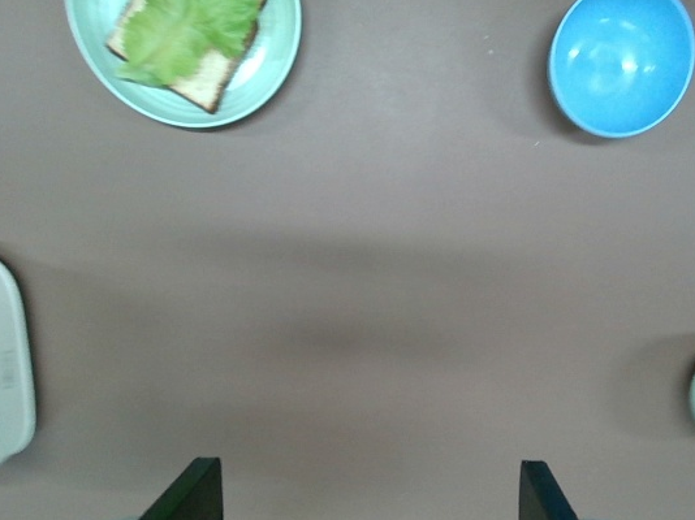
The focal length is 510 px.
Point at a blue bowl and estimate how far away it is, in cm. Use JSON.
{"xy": [622, 57], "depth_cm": 49.4}
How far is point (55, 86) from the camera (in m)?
0.475
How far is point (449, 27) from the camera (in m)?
0.486
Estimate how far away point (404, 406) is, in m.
0.583
